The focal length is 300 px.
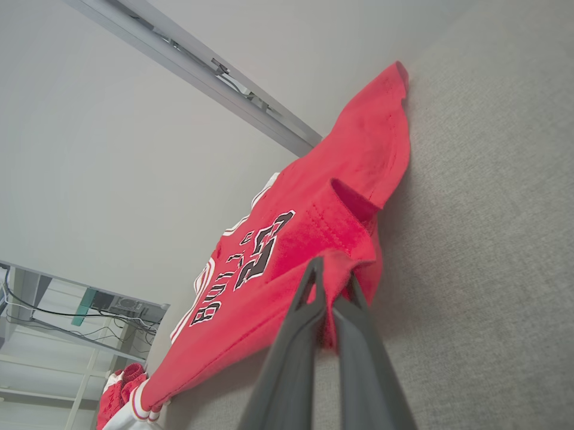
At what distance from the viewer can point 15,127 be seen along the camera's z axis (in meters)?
0.687

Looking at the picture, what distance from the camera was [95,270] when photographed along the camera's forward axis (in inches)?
41.63

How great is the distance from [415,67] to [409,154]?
120 mm

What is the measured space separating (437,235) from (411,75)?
18.4 cm

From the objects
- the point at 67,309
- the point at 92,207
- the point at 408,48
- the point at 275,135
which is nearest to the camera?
the point at 408,48

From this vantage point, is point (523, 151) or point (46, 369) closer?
point (523, 151)

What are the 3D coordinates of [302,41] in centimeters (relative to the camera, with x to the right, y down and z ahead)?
(2.8, -30.5, 51.4)

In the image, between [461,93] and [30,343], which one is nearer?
[461,93]

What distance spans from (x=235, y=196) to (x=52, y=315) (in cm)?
100.8

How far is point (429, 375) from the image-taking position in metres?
0.136

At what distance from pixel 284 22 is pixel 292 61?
0.064 meters

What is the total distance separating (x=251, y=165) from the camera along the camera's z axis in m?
0.725

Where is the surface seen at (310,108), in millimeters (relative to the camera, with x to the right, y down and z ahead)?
(49, -221, 609)

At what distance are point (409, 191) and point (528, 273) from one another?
0.306ft

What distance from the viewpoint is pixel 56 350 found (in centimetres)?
181.9

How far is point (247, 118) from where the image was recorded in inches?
24.96

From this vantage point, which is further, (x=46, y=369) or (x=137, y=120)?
(x=46, y=369)

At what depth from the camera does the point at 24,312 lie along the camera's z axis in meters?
1.220

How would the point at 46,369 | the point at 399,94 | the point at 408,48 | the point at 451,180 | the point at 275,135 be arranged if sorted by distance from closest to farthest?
the point at 451,180 → the point at 399,94 → the point at 408,48 → the point at 275,135 → the point at 46,369

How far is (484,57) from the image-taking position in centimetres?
19.9

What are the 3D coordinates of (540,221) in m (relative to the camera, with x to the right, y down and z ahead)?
(0.118, 0.003, 0.123)

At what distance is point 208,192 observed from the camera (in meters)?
0.800

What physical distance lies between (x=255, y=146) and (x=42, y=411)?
205.0cm
